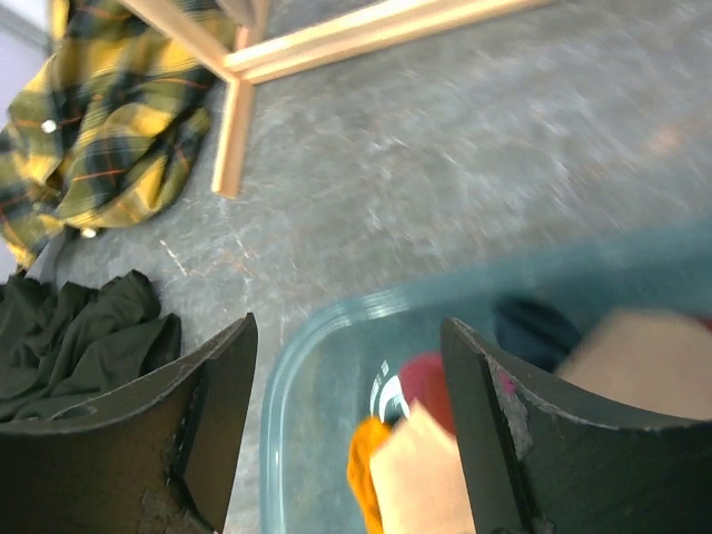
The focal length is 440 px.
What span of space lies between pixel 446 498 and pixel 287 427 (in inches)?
4.41

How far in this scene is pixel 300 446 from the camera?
35.8 centimetres

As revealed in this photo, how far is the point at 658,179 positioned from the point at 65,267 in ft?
2.226

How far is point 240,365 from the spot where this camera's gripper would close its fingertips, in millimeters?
39

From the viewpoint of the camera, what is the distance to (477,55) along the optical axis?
1.162 feet

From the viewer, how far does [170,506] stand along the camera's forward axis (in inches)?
3.12

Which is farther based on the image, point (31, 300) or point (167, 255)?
point (31, 300)

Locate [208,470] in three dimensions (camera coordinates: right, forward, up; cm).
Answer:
(-3.3, 9.9, -4.6)

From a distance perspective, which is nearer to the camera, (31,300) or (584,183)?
(584,183)

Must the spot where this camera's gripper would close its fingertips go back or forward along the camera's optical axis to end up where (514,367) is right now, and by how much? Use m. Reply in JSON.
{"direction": "back", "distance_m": 0.051}

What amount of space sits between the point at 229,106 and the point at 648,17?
0.371m

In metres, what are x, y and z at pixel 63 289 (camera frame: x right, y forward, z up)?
(-0.342, 0.509, -0.026)

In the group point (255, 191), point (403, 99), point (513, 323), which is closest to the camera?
point (513, 323)

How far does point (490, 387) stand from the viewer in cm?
9.7

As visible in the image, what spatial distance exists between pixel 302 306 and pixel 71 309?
30.6cm

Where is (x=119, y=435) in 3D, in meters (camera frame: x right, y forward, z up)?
(-0.034, 0.062, -0.024)

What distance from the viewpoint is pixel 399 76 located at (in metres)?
0.388

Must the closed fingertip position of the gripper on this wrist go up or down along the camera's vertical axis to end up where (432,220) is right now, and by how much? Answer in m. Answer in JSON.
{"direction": "up", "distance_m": 0.058}

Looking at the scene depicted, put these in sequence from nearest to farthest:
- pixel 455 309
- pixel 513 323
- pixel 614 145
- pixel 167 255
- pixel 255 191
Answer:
pixel 513 323 → pixel 455 309 → pixel 614 145 → pixel 255 191 → pixel 167 255

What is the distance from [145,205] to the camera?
482mm

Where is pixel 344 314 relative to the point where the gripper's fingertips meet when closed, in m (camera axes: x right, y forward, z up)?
(-0.004, 0.126, -0.008)

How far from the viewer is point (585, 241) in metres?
0.286

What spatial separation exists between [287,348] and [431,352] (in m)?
0.096

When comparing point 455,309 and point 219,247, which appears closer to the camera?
point 455,309

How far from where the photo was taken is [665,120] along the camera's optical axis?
278 millimetres

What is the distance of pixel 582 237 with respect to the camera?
0.288m

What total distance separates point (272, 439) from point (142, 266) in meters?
0.324
